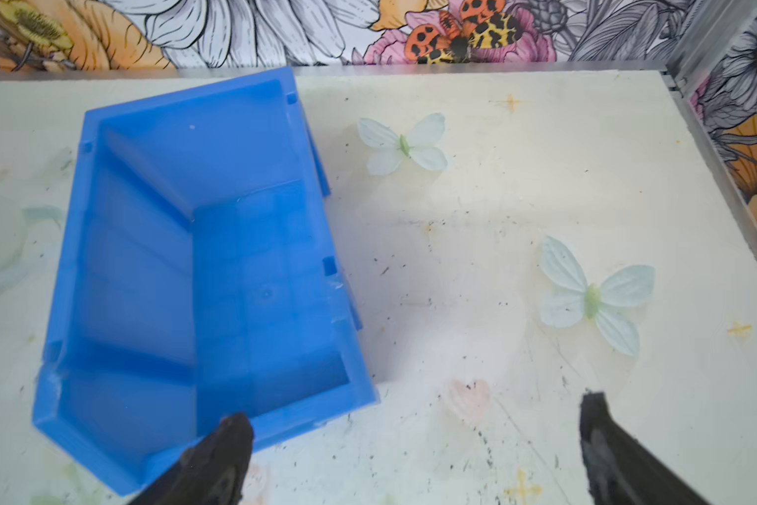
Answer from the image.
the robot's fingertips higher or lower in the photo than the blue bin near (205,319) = lower
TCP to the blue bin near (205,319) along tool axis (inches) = 6.6
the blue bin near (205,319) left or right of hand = left
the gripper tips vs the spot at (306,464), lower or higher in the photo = higher
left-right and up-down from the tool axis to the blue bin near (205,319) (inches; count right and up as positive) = (-7.1, -4.0)
